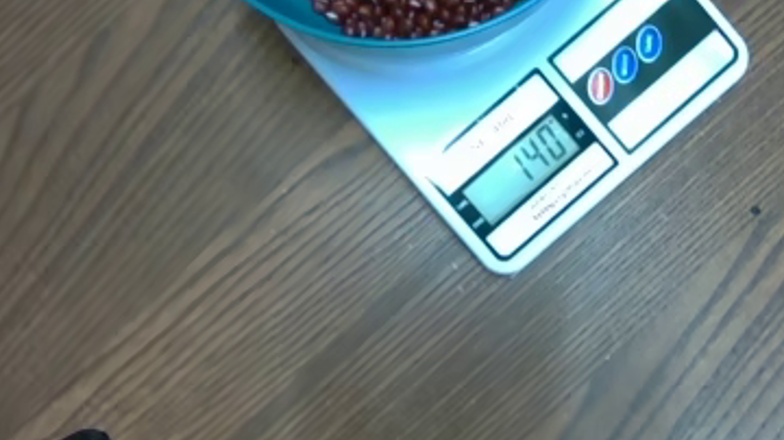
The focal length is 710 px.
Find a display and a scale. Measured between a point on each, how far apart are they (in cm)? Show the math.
Display: pixel (541, 153), depth ~ 31.5 cm
Scale: pixel (517, 114), depth ~ 31.2 cm
Difference across the image ~ 2.0 cm
Depth difference = 31.5 - 31.2 = 0.3 cm
Straight-line distance = sqrt(difference across the image**2 + depth difference**2) = sqrt(2.0**2 + 0.3**2) = 2.0 cm
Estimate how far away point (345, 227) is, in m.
0.33
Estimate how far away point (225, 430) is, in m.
0.33
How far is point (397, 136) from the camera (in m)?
0.31
